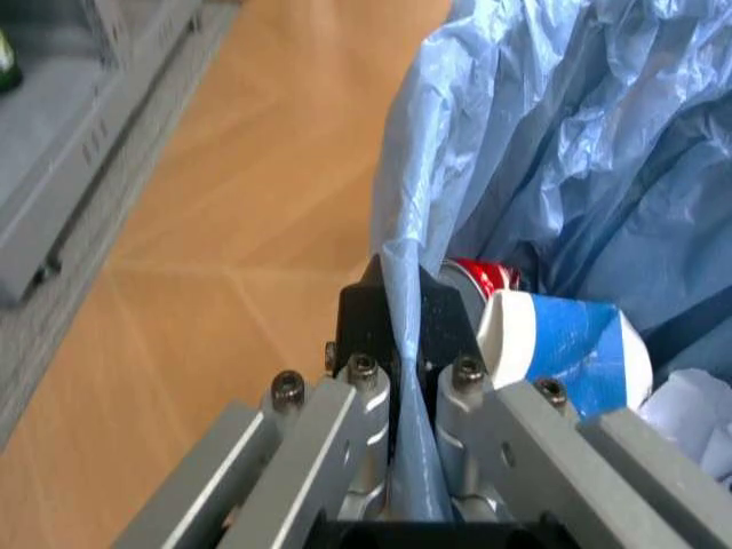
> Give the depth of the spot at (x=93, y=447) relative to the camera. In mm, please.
456
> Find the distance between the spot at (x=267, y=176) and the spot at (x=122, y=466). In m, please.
0.435
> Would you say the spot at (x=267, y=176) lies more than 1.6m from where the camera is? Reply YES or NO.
NO.
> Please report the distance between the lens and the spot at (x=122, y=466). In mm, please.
446
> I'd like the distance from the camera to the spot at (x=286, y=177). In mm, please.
722
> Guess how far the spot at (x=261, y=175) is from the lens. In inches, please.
28.6
